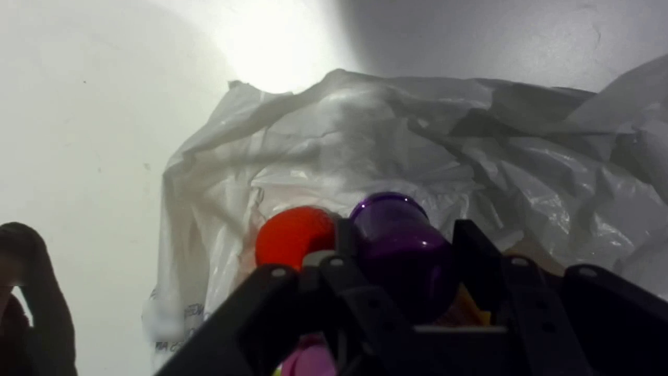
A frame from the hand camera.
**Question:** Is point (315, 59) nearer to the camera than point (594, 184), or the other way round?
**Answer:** point (594, 184)

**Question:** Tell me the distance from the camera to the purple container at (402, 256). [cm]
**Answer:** 15.1

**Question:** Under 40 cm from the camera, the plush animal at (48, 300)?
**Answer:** Yes

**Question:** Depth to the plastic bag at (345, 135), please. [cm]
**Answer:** 18.4

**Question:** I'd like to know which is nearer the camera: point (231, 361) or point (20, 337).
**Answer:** point (231, 361)

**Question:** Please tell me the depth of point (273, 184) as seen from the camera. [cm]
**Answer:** 19.2

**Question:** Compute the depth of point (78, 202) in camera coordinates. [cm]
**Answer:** 21.8

